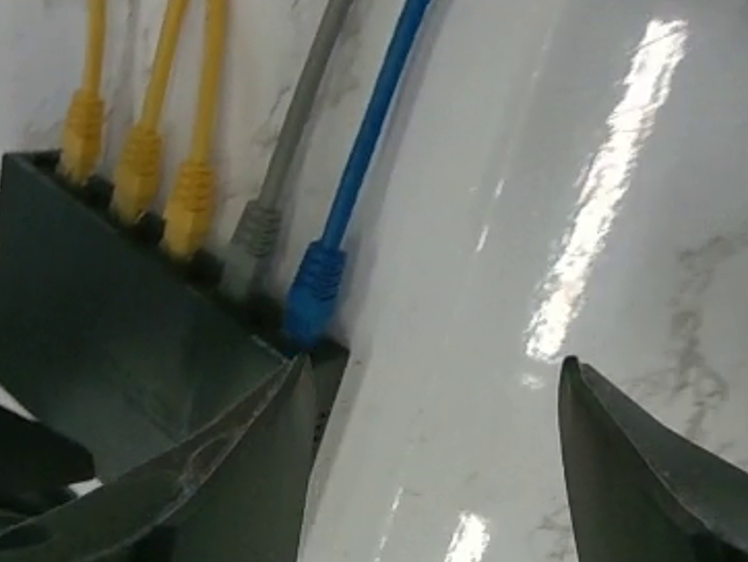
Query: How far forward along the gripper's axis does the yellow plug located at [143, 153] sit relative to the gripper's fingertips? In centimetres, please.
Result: 12.9 cm.
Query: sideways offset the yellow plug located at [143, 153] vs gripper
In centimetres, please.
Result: Left: 10.0 cm.
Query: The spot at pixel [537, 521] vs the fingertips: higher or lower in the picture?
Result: Lower.
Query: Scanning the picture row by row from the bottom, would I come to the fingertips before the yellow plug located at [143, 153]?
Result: Yes.
